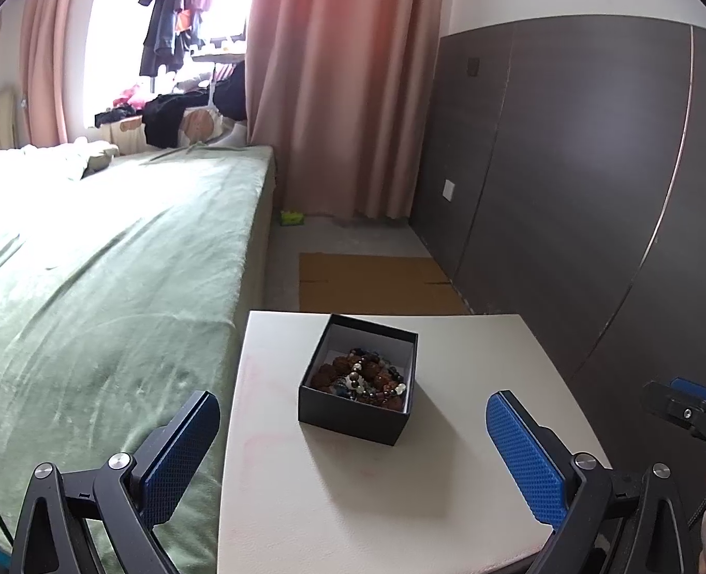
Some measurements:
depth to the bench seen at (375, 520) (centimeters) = 22
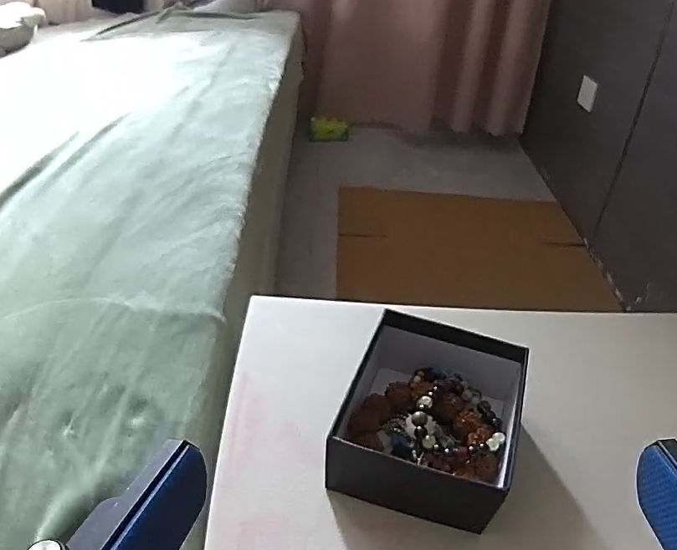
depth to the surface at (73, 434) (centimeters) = 32
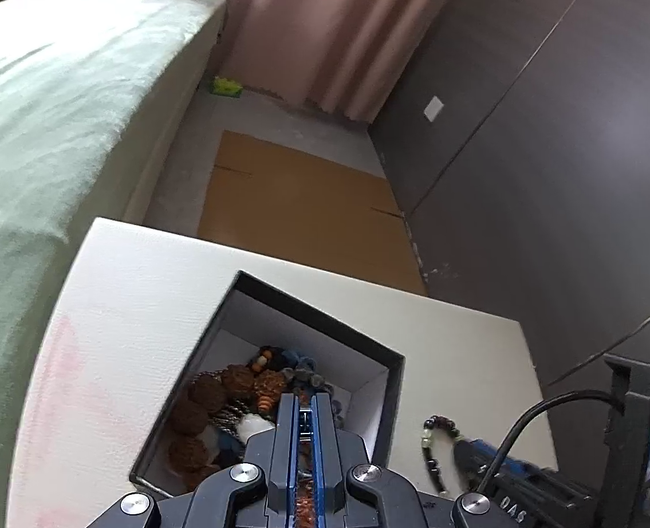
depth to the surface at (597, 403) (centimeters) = 48
